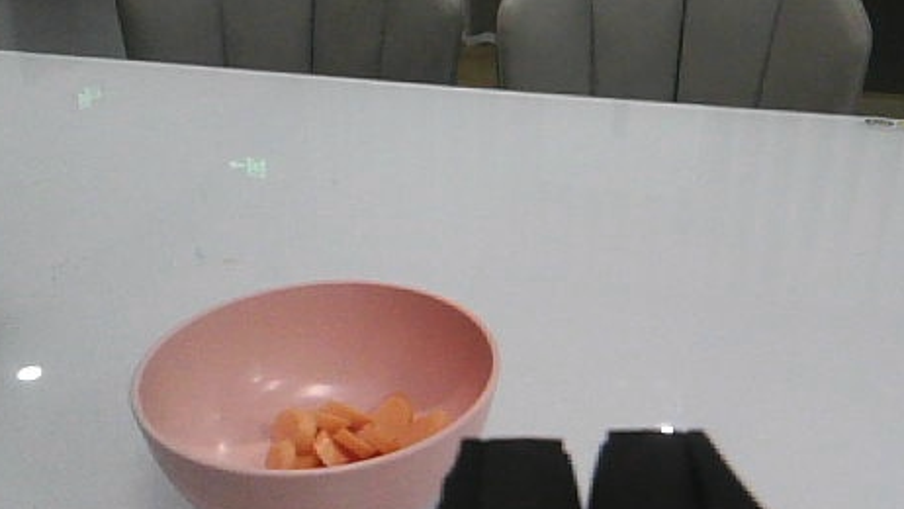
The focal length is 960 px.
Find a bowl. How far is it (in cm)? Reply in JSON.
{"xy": [269, 353], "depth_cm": 41.4}
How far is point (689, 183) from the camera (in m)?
0.72
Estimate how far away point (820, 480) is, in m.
0.41
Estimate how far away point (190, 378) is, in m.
0.38
